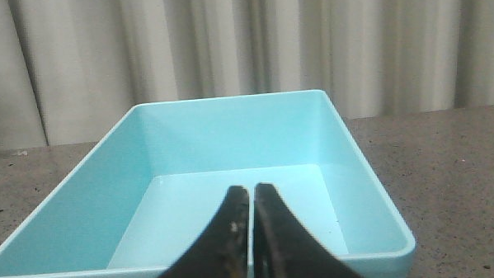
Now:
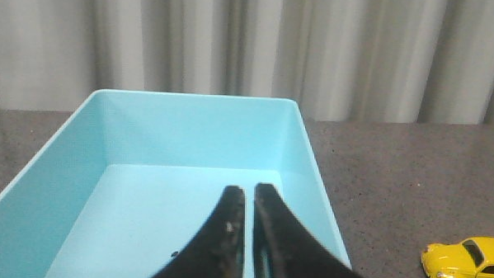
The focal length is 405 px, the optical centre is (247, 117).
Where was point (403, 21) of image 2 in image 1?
[420, 7]
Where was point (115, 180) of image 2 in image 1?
[161, 188]
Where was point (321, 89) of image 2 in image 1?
[349, 86]
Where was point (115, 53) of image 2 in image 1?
[149, 79]
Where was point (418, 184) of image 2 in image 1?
[463, 160]
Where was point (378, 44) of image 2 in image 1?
[400, 34]
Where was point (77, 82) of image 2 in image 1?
[118, 110]
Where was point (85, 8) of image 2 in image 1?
[118, 41]
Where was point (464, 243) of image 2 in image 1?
out of view
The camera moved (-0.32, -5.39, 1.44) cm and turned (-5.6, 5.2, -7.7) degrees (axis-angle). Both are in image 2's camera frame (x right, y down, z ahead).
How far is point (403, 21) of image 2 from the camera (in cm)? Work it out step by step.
Match in image 1: (420, 7)
Lens distortion: small
With the camera's turn undone = (420, 7) rotated by (5.6, -5.2, 7.7) degrees = (398, -10)
Disparity in y = -10 - 21 = -31 px
Pixels from centre = -10 - 117 = -127 px
Depth = (focal length · move down - pixels from centre · move ahead) / disparity = (405 · (-5.39) - (-127) · 1.44) / (-31) = (-2182.95 - (-182.88)) / (-31) = -2000.07 / (-31) = 64.5 cm
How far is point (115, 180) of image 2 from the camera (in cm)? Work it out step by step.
Match in image 1: (161, 188)
Lens distortion: small
With the camera's turn undone = (161, 188) rotated by (5.6, -5.2, 7.7) degrees = (117, 134)
Disparity in y = 134 - 180 = -46 px
Pixels from centre = 134 - 117 = 17 px
Depth = (focal length · move down - pixels from centre · move ahead) / disparity = (405 · (-5.39) - 17 · 1.44) / (-46) = (-2182.95 - 24.48) / (-46) = -2207.43 / (-46) = 48.0 cm
